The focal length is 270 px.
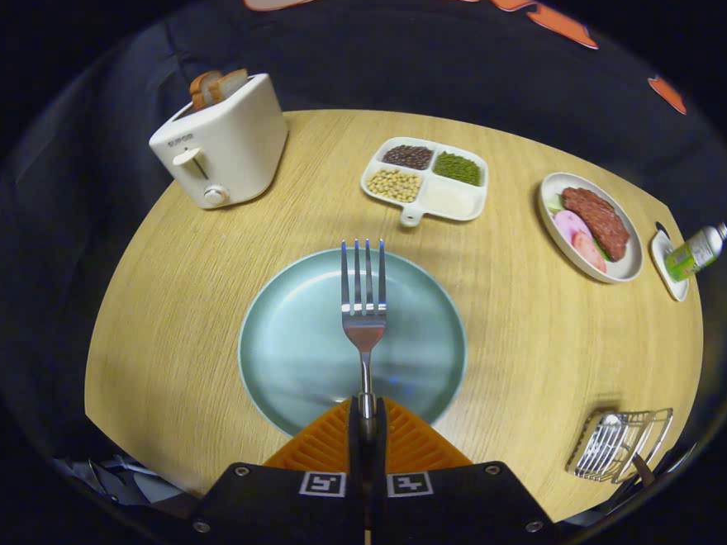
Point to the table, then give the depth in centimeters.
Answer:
(181, 315), 27.9 centimeters

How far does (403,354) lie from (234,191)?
1.019ft

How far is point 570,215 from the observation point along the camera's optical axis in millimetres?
296

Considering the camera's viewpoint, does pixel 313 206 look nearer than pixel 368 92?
Yes

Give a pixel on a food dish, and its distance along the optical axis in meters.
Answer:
[590,225], 0.287 meters

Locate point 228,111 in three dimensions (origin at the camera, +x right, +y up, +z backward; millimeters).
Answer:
(-147, 204, -217)

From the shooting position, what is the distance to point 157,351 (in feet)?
0.842

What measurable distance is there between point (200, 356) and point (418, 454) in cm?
27.2

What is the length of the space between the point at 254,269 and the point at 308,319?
104mm

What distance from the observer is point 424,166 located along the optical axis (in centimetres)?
35.9

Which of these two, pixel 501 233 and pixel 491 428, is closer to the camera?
pixel 491 428

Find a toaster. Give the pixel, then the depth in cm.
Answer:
(222, 146), 24.9 cm

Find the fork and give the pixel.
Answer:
(363,315)

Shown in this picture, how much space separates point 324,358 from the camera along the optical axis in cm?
24.4

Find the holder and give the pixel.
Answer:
(618, 444)

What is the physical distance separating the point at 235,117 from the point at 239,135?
2.8 cm

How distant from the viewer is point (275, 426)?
0.612 ft

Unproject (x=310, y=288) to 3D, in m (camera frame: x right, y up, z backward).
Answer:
(-0.055, -0.018, -0.274)

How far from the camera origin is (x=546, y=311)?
0.258 metres

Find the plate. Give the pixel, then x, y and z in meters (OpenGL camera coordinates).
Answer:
[296, 356], at (-0.065, -0.091, -0.243)

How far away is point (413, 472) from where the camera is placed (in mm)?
62

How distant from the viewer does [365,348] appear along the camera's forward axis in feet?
0.482

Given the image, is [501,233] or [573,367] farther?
[501,233]
